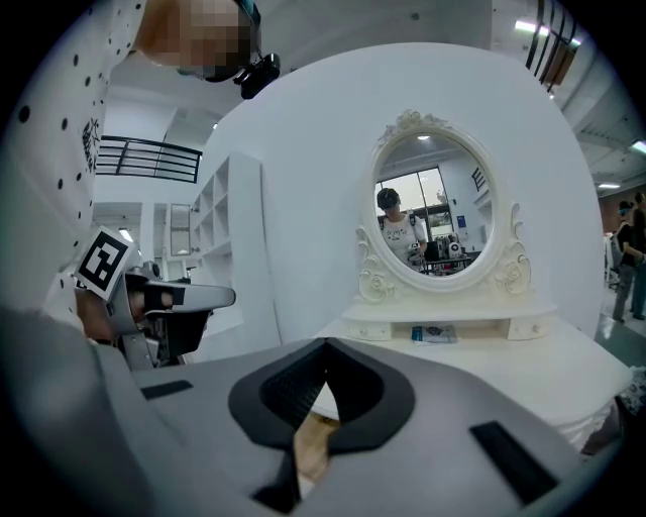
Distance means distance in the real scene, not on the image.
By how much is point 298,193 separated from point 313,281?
19.99 inches

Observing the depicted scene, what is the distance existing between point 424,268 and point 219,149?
264.5cm

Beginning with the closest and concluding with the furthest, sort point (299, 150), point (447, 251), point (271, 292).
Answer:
point (447, 251)
point (299, 150)
point (271, 292)

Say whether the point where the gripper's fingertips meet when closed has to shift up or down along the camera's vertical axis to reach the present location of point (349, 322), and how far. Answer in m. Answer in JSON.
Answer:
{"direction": "down", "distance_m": 0.169}

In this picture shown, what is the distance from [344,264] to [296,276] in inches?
12.90

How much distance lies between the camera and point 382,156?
0.524 metres

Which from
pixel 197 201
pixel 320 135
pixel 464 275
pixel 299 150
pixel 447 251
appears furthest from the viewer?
pixel 197 201

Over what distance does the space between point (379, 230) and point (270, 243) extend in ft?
2.411

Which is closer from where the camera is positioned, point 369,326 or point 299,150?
point 369,326

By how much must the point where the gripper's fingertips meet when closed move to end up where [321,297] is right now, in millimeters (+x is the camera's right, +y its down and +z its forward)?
(-12, 137, 690)

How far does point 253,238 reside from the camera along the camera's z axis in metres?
0.952

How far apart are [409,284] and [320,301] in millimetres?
461

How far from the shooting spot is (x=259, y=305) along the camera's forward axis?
3.095 ft

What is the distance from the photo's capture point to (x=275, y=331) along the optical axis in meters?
1.018

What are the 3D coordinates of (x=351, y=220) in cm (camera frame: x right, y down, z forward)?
(11.9, -18.3, 66.3)

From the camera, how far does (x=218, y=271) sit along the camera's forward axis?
130.3 centimetres

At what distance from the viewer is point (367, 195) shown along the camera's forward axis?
1.915 feet

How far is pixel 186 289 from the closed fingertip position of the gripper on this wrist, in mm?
138

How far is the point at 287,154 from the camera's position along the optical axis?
0.858 m

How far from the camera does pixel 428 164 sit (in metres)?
0.468

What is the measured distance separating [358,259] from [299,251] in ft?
1.173

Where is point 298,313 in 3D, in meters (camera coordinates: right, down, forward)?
(-0.166, 0.322, 0.909)

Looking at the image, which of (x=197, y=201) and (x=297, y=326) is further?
(x=197, y=201)

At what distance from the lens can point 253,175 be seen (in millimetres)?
967

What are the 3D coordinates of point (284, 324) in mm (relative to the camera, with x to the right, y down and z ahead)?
(-285, 440, 1000)

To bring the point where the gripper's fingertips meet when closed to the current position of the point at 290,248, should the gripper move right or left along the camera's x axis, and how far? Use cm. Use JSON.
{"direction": "left", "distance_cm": 20.2}

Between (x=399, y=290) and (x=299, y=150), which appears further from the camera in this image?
(x=299, y=150)
